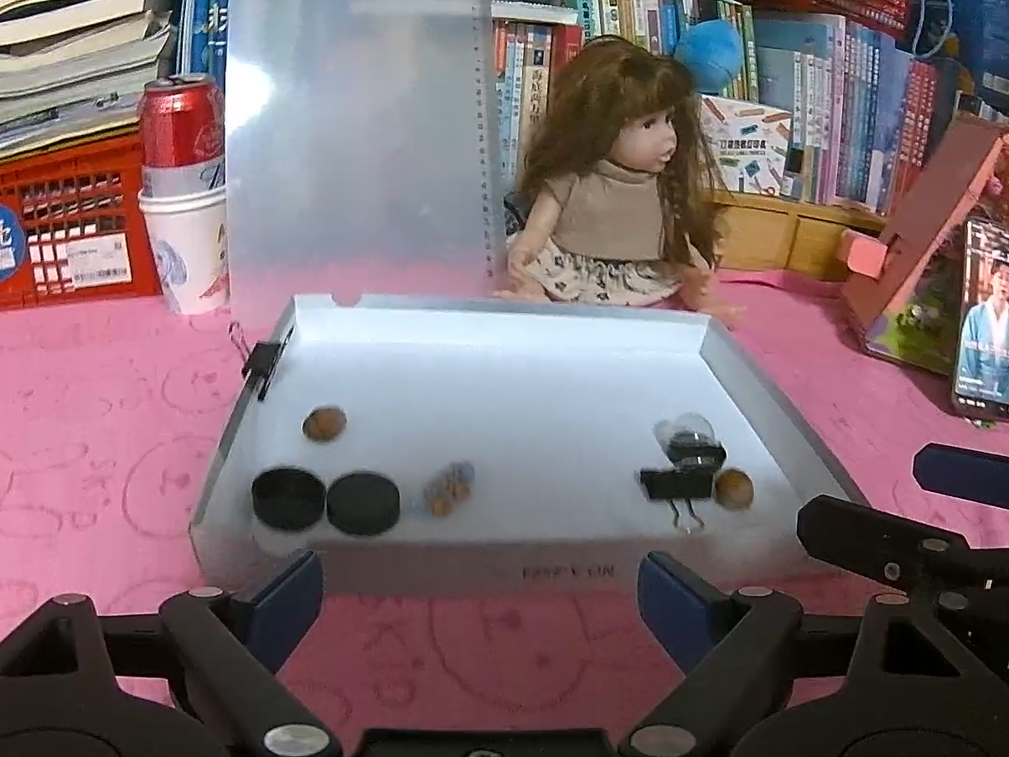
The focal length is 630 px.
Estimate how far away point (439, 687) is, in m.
0.209
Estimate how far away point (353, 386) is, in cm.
37.0
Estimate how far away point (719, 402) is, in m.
0.391
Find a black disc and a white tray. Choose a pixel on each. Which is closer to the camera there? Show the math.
Black disc: pixel (364, 502), depth ~ 27.2 cm
White tray: pixel (545, 396), depth ~ 37.6 cm
Compare the depths: 27.2 < 37.6
Answer: black disc
